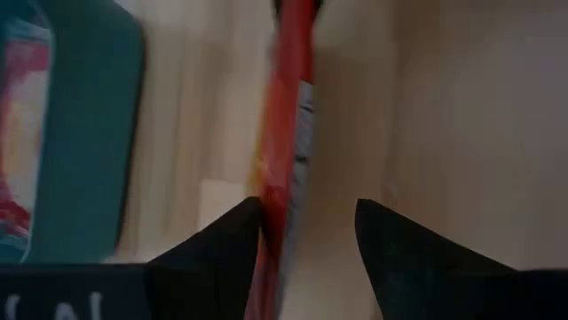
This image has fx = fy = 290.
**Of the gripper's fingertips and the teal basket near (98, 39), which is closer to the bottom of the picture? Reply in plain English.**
The gripper's fingertips are nearer the bottom of the picture than the teal basket near (98, 39).

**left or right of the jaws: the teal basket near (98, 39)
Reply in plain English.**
I'm going with left.

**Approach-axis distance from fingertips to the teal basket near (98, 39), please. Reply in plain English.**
12.3 cm more.

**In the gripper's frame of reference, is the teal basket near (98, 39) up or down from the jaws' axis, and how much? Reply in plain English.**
Shift 6.9 cm up to line up.

